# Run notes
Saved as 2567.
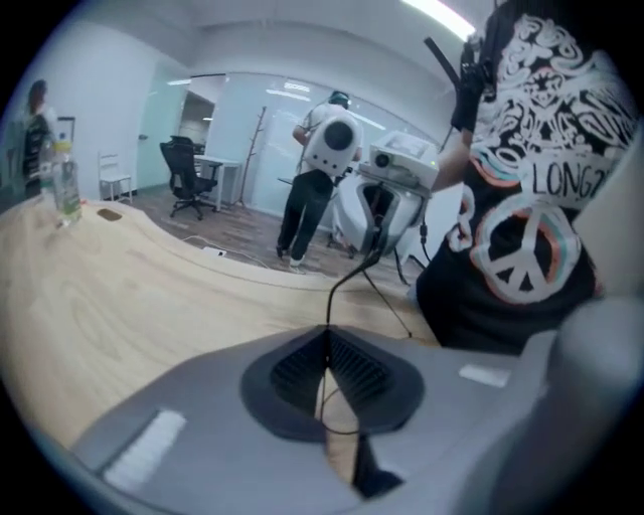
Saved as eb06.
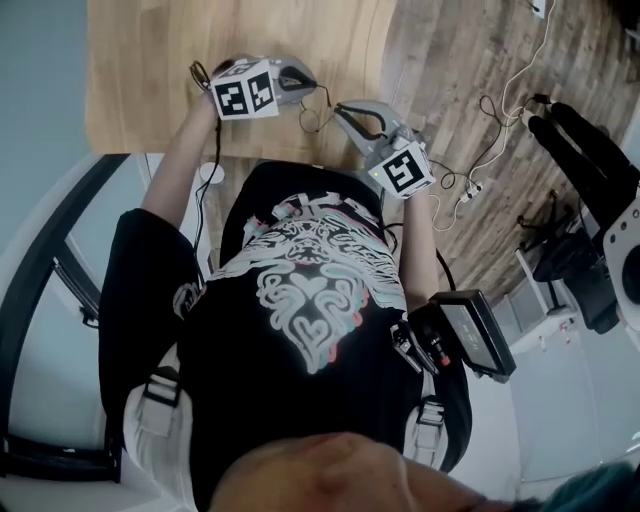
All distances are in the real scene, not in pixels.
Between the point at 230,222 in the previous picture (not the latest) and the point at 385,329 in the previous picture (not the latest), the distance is 2.243 metres.
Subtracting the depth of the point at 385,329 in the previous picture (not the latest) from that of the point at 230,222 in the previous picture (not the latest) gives 1.690 metres.
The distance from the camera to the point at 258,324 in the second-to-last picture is 0.144 metres.
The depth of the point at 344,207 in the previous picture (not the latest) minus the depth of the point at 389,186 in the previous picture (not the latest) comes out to -0.033 metres.
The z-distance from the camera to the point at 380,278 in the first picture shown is 1.962 metres.
